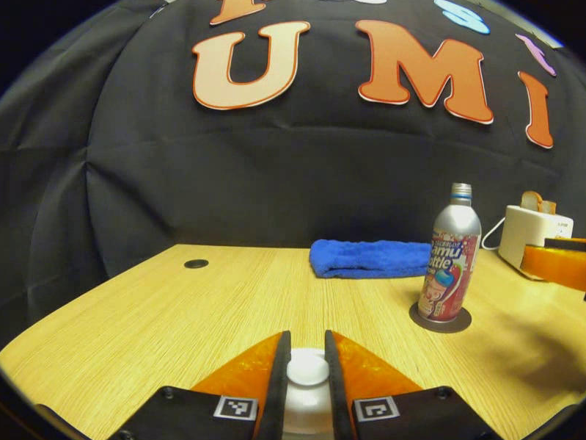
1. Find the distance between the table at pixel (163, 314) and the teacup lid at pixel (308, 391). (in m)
~0.278 meters
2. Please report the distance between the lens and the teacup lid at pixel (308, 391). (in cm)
~8.0 centimeters
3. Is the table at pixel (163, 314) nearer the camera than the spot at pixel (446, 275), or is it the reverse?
the spot at pixel (446, 275)
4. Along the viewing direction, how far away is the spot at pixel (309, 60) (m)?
~0.438 meters
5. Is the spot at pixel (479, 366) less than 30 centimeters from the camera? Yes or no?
yes
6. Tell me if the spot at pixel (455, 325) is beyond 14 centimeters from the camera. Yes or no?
yes
